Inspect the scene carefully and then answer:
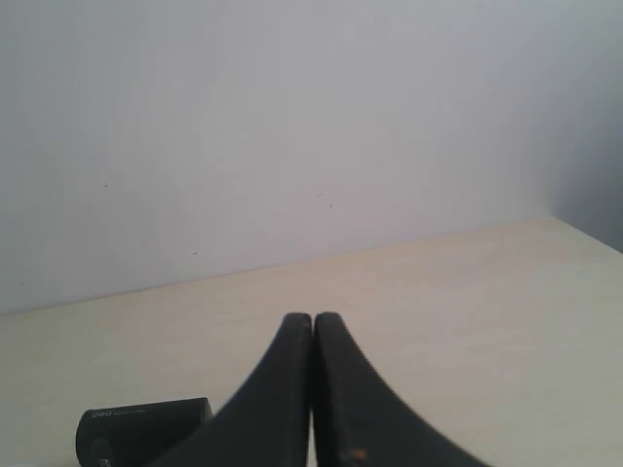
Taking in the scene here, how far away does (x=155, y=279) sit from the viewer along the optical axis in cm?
67.9

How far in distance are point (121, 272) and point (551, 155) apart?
63.1 cm

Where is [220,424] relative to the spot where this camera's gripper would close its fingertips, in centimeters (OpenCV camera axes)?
(-1.3, -0.1, -5.0)

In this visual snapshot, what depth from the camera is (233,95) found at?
59.4 centimetres

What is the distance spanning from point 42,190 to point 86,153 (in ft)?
0.245

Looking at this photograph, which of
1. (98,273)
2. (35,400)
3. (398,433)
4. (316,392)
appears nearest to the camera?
(398,433)

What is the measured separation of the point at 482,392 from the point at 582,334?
5.38 inches

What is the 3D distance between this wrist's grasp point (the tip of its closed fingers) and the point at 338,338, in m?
0.021

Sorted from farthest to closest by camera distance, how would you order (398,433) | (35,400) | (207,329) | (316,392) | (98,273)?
(98,273)
(207,329)
(35,400)
(316,392)
(398,433)

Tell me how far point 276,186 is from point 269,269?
0.127 m

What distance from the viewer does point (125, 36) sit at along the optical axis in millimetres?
548

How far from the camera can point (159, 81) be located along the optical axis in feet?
1.881

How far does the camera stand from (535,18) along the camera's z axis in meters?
0.610

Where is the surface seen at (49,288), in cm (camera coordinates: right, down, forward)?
(-35.5, 10.1, 65.8)

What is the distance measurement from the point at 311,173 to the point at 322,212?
6.1 cm

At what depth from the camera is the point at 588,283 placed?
1.832 feet

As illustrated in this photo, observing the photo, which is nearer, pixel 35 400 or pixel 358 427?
pixel 358 427

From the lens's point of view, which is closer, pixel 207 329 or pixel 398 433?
pixel 398 433

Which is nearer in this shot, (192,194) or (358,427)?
(358,427)

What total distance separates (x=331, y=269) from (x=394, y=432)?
1.988 feet

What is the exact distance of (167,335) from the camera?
1.870ft

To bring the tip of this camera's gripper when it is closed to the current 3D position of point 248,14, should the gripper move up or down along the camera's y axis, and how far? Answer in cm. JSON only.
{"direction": "up", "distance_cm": 26.4}

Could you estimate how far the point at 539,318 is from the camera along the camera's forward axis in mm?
509

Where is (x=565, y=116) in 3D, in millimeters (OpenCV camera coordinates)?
(355, -137, 675)

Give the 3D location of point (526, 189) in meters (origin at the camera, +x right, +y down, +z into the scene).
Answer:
(0.319, -0.037, 0.715)

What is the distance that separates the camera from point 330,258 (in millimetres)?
705

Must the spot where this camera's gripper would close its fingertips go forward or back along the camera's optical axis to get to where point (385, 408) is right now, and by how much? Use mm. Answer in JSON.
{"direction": "back", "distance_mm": 44}
